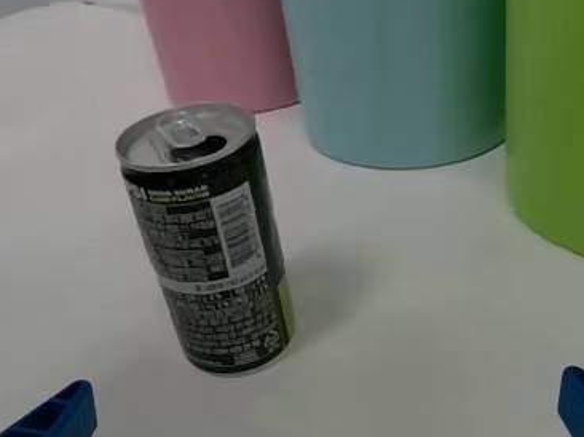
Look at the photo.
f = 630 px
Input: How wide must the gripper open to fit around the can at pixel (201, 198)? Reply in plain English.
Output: A gripper closing on the can at pixel (201, 198) needs an opening of about 0.049 m.
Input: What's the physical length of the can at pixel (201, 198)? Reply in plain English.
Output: Taking its longest dimension, the can at pixel (201, 198) measures about 0.112 m.
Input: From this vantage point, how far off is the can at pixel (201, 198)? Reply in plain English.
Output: The camera is separated from the can at pixel (201, 198) by 0.218 m.
